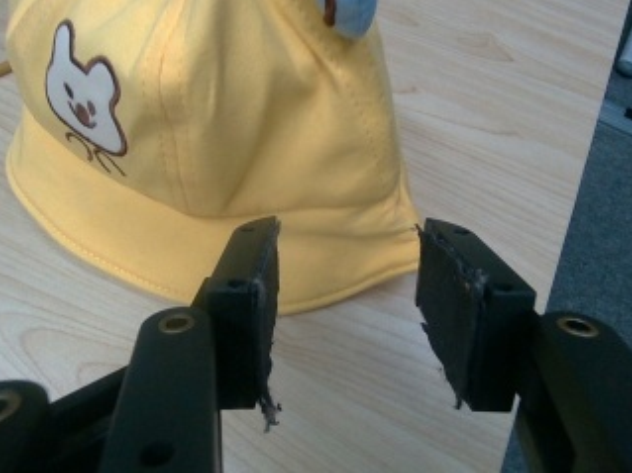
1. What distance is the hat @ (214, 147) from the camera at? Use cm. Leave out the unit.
14.4
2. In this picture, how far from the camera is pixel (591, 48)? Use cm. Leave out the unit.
30.7
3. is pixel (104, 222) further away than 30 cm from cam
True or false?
False
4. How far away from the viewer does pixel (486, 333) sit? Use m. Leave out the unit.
0.075
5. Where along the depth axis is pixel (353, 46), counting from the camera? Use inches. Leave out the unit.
5.5
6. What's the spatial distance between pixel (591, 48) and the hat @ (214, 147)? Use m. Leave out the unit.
0.300
